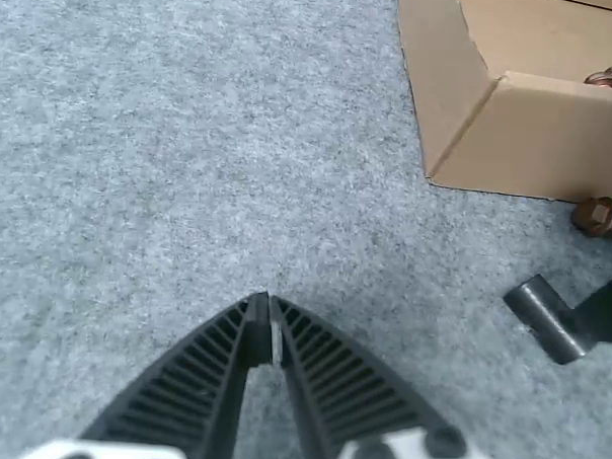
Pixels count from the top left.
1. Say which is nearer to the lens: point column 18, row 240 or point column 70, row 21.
Point column 18, row 240
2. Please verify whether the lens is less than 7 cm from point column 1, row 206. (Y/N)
N
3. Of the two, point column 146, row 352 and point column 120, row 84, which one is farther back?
Point column 120, row 84
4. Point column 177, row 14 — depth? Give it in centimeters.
25.3 cm
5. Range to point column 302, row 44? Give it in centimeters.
26.1 cm
